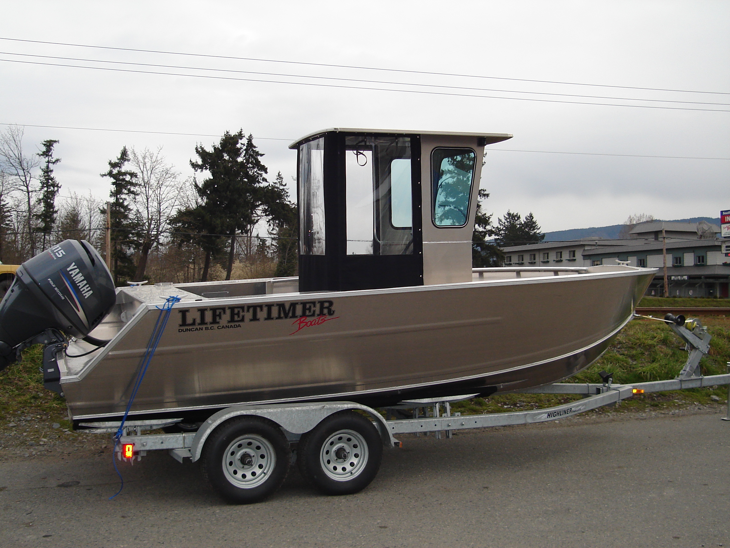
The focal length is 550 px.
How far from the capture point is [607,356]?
830cm

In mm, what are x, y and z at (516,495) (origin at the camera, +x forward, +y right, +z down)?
(4402, 1220, 1779)

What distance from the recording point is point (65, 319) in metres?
4.25

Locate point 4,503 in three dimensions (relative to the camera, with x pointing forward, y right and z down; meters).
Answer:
(4.27, -2.81, 1.78)

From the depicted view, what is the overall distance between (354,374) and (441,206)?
1.75m

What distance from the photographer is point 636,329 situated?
916cm

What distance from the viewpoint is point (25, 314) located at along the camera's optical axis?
13.7 ft

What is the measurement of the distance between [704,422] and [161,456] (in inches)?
244

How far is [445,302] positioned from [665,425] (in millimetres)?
3700

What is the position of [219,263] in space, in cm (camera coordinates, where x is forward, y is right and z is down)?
(2883, -765, -56)

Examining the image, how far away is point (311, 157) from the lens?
16.7 ft

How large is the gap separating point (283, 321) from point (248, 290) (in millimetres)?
2139

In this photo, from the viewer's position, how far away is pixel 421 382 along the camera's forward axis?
4844 millimetres

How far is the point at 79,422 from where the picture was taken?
4133 millimetres

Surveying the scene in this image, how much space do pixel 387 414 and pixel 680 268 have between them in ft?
181

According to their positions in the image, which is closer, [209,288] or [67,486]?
[67,486]

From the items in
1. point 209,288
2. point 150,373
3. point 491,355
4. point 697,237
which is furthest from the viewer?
point 697,237

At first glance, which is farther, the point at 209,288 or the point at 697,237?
the point at 697,237

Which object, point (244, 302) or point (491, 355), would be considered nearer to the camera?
point (244, 302)

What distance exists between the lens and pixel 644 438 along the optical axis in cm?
593

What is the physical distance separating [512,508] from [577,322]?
6.40ft

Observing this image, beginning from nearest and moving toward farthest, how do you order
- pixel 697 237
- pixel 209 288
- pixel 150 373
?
1. pixel 150 373
2. pixel 209 288
3. pixel 697 237

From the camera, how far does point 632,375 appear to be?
788 cm
